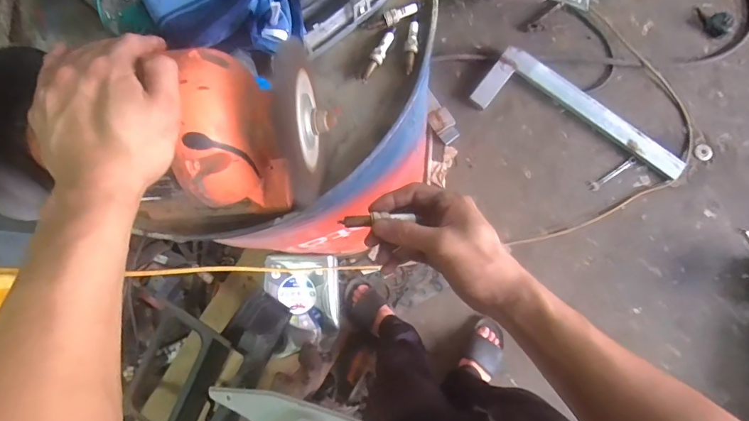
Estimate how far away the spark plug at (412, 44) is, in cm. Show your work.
Opposite edges: (411, 21), (410, 74)
Physical span ≈ 6.5 cm
Apparent span = √((411 - 410)² + (74 - 21)²) = 53 px
Focal length ≈ 450 px
Depth = focal length × physical span / apparent span = 450 × 6.5 / 53 = 55.2 cm
